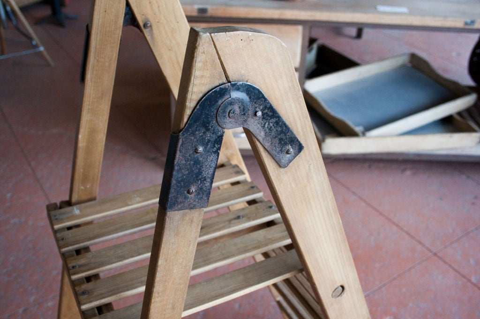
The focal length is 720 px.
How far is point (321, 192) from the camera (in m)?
0.955
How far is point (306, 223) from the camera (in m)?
0.962
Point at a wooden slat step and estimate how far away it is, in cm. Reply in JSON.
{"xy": [200, 264], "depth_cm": 108.4}
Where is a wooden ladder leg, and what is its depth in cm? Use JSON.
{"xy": [189, 220], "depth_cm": 86.5}
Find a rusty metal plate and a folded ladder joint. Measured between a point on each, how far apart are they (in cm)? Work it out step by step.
Rusty metal plate: at (259, 122), depth ≈ 84.7 cm
Folded ladder joint: at (210, 138), depth ≈ 82.0 cm
Difference across the image ≈ 6.1 cm
Depth difference = 84.7 − 82.0 = 2.7 cm
Straight-line distance = √(difference across the image² + depth difference²) = √(6.1² + 2.7²) = 6.7 cm
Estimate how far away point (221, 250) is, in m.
1.118
